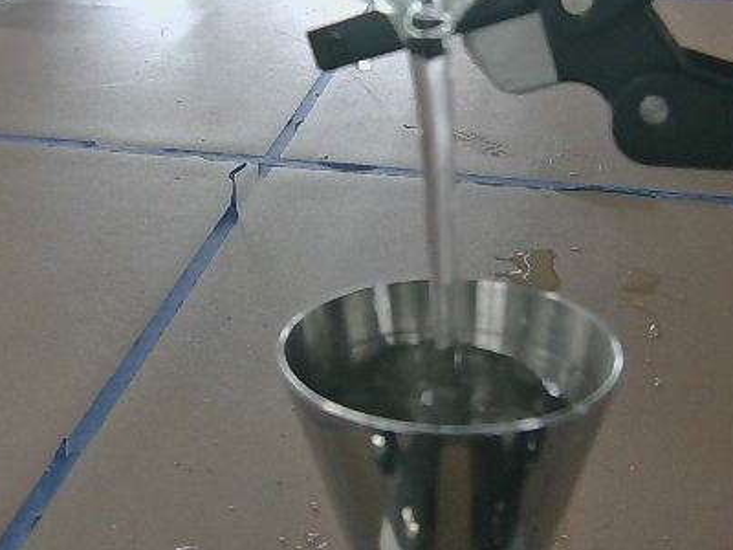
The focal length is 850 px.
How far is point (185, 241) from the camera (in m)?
0.503
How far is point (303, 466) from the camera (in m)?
0.357
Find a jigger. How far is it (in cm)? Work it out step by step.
Pixel: (449, 508)
Endpoints: (314, 451), (587, 451)
Size in pixels = 587 − 314 = 273 px
Actual size ≈ 5.5 cm
Depth = focal length × actual size / size in pixels = 850 × 5.5 / 273 = 17.1 cm
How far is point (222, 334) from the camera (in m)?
0.430
